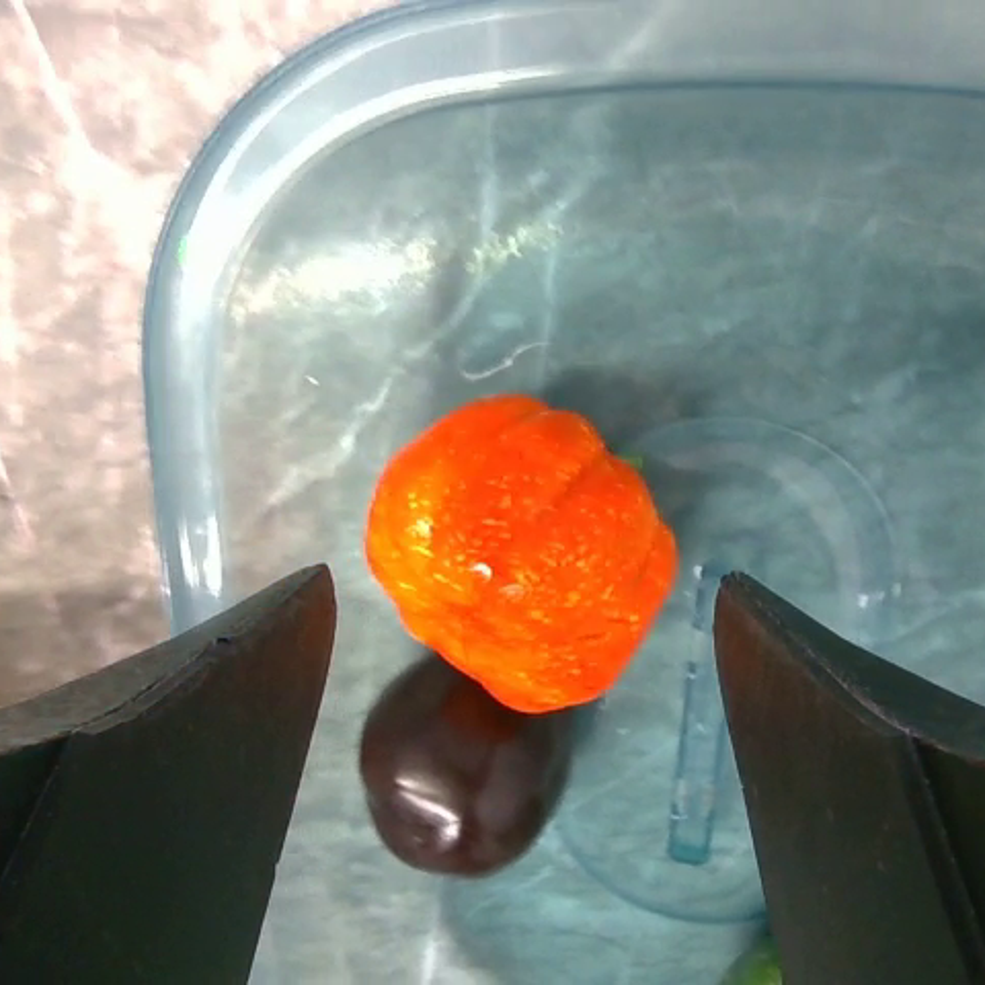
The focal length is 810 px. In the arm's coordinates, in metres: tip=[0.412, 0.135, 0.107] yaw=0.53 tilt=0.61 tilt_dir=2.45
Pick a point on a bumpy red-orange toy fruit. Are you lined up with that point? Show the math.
Bumpy red-orange toy fruit: at (522, 544)
Spot straight below the gripper: (552, 535)
Offset right in the picture ≈ -0.005 m
Offset up in the picture ≈ -0.001 m
Picture right, in the arm's axes = (cos(yaw), sin(yaw)) = (cos(0.53), sin(0.53)) = (0.863, 0.506)
Picture up, in the arm's axes = (-sin(yaw), cos(yaw)) = (-0.506, 0.863)
Move = offset right × picture right + offset up × picture up = -0.005 × (0.863, 0.506) + (-0.001) × (-0.506, 0.863) = (-0.004, -0.003) m
Target = tip + move = (0.412, 0.135) + (-0.004, -0.003) = (0.408, 0.132) m
Distance to move = √((-0.004)² + (-0.003)²) = 0.005 m
Lined up (within 0.02 m)? 0.005 < 0.02, so yes
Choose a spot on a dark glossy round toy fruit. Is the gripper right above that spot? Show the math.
Dark glossy round toy fruit: at (456, 778)
Spot straight below the gripper: (552, 535)
Offset right in the picture ≈ -0.030 m
Offset up in the picture ≈ -0.076 m
Picture right, in the arm's axes = (cos(yaw), sin(yaw)) = (cos(0.53), sin(0.53)) = (0.863, 0.506)
Picture up, in the arm's axes = (-sin(yaw), cos(yaw)) = (-0.506, 0.863)
Move = offset right × picture right + offset up × picture up = -0.030 × (0.863, 0.506) + (-0.076) × (-0.506, 0.863) = (0.013, -0.081) m
Target = tip + move = (0.412, 0.135) + (0.013, -0.081) = (0.425, 0.054) m
Distance to move = √(0.013² + (-0.081)²) = 0.082 m
Lined up (within 0.02 m)? 0.082 ≥ 0.02, so no
